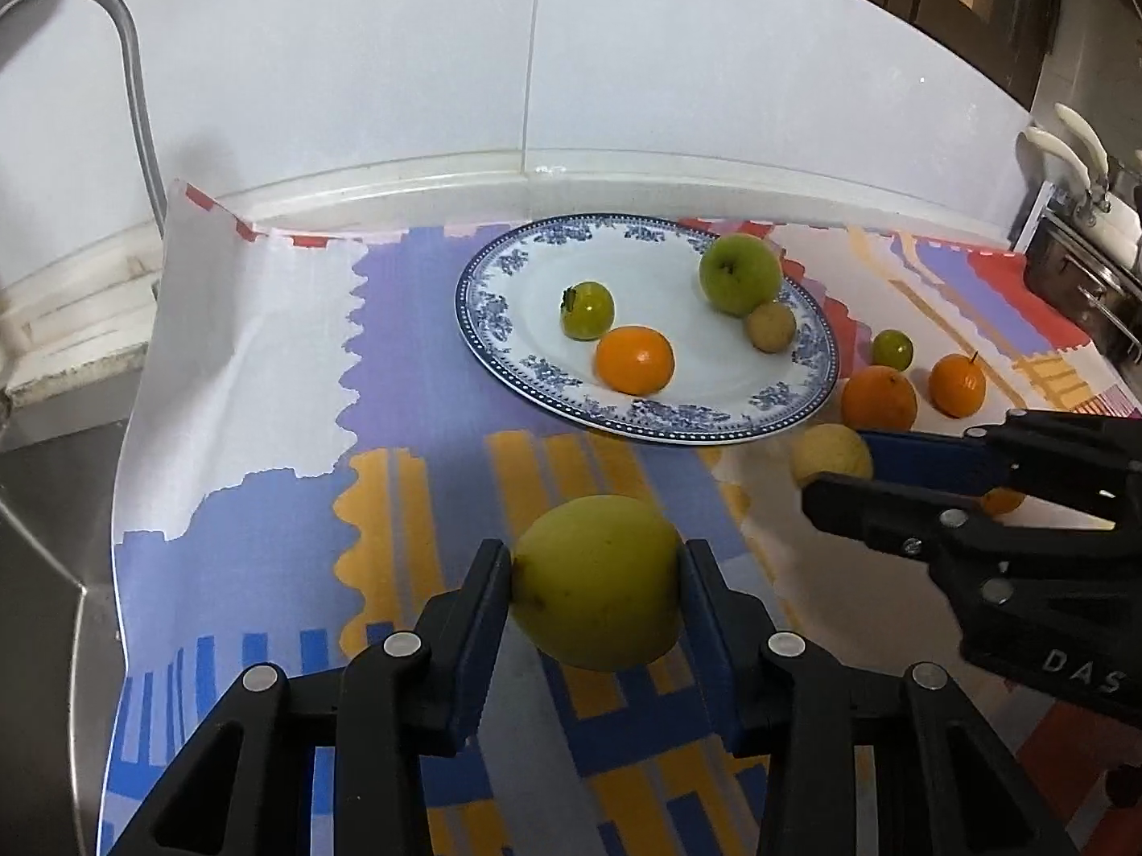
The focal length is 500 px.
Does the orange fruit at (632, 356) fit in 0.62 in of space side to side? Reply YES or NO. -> NO.
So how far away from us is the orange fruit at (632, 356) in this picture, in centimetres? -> 20.8 cm.
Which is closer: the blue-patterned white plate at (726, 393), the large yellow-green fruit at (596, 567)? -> The large yellow-green fruit.
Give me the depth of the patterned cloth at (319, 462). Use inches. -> 7.1 in.
